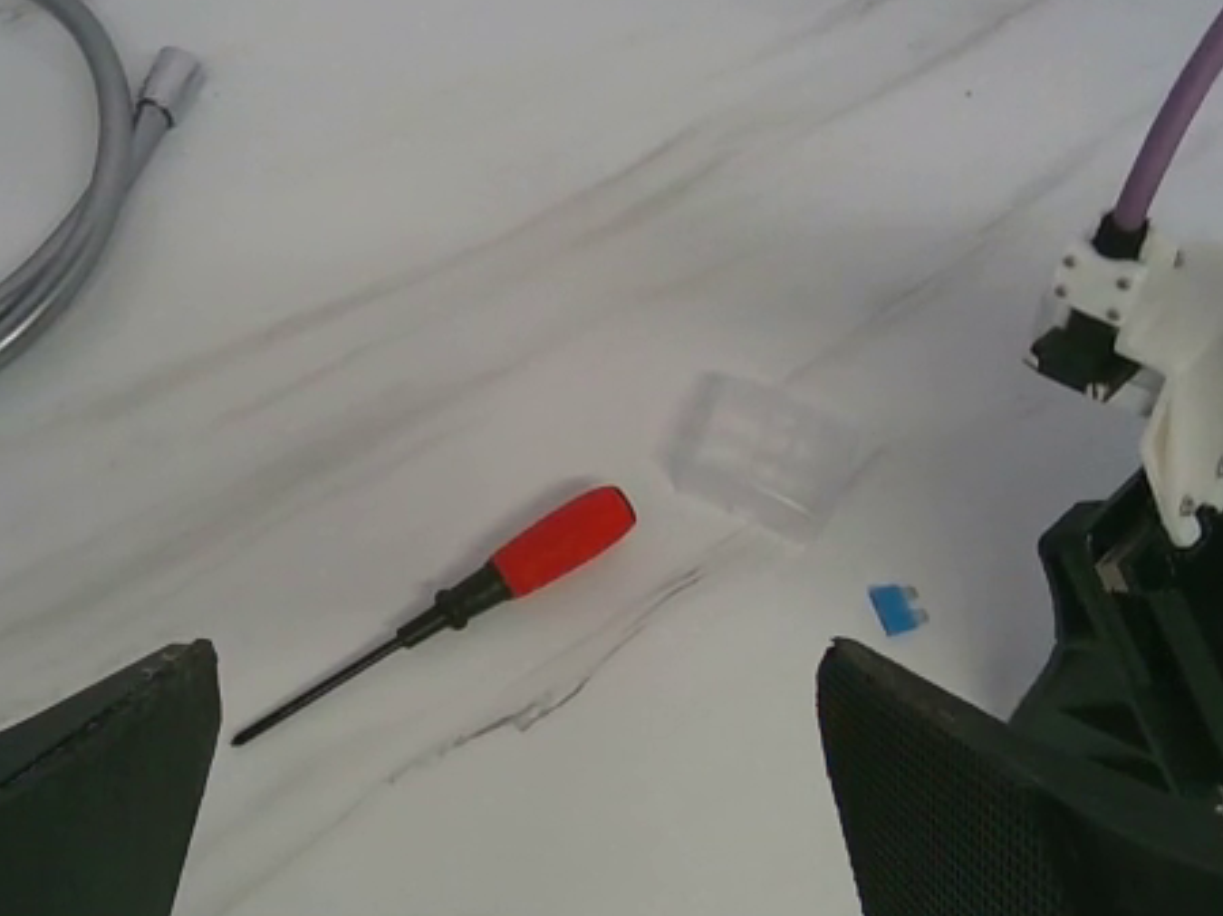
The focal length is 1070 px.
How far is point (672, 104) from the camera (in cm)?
51.5
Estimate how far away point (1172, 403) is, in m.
0.274
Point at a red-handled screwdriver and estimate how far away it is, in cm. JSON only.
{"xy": [591, 523], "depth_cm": 39.4}
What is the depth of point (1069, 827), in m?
0.078
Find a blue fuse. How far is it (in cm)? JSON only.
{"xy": [900, 610], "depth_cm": 41.4}
